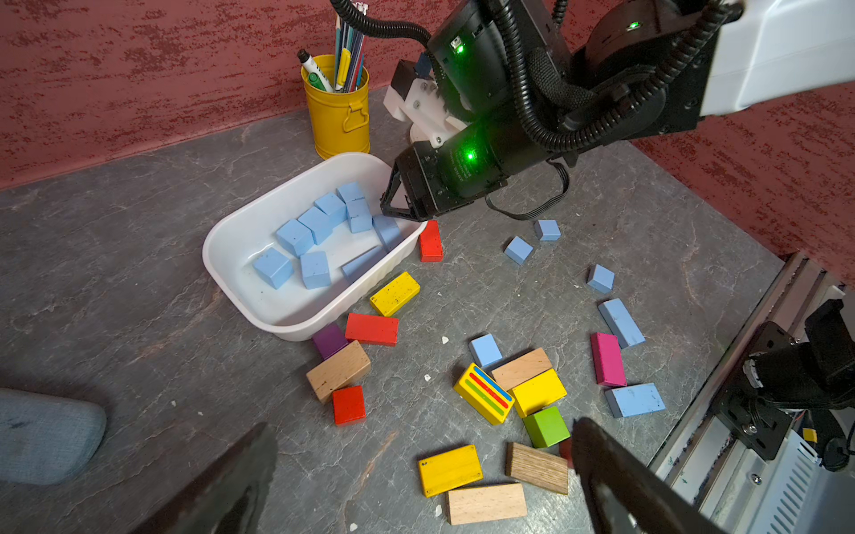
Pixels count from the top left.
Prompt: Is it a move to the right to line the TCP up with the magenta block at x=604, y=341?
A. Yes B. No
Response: A.

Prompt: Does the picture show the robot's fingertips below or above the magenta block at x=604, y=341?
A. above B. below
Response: B.

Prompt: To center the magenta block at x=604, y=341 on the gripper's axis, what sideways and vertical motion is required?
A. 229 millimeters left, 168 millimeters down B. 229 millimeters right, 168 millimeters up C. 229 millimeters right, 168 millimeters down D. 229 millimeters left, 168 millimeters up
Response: C.

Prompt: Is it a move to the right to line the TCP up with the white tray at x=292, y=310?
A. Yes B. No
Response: B.

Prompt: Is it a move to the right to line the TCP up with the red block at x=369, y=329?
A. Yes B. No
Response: B.

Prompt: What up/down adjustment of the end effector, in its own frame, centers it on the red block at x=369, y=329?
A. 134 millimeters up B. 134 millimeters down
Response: B.

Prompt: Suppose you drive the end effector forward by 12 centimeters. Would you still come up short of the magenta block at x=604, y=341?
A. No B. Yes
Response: B.

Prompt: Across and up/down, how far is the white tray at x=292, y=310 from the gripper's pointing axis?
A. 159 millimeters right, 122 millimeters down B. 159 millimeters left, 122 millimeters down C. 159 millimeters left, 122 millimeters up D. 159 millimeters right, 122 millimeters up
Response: B.

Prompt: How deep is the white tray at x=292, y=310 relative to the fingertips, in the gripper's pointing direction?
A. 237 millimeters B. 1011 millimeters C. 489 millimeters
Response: A.

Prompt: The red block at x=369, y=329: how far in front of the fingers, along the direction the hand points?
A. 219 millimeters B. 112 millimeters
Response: A.

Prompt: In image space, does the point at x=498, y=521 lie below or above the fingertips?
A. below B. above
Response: A.

